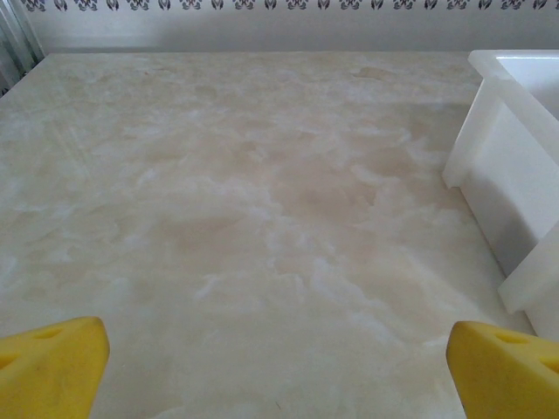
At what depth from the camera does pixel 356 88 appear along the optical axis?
33.1 cm

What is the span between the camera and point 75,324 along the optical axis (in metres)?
0.084

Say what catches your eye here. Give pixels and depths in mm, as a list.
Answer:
- table (262, 217): 218 mm
- white container (512, 196): 177 mm

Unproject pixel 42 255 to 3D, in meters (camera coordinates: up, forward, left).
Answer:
(-0.025, 0.200, 0.136)

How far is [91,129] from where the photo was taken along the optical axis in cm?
29.0

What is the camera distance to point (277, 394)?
5.82 inches

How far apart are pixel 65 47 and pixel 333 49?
32.9 centimetres

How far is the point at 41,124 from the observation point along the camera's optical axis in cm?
29.6

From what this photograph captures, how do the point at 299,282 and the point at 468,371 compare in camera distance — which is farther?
the point at 299,282

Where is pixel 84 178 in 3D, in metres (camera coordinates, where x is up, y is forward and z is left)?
(0.025, 0.247, 0.137)

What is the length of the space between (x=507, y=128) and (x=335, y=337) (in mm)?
139

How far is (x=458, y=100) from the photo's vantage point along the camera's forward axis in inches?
12.38

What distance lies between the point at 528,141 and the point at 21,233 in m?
0.287

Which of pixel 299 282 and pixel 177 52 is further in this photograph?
pixel 177 52

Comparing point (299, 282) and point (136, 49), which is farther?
point (136, 49)

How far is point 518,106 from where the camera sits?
16.2 cm

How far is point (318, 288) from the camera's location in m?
0.184

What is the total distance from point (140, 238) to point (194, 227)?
0.033 metres
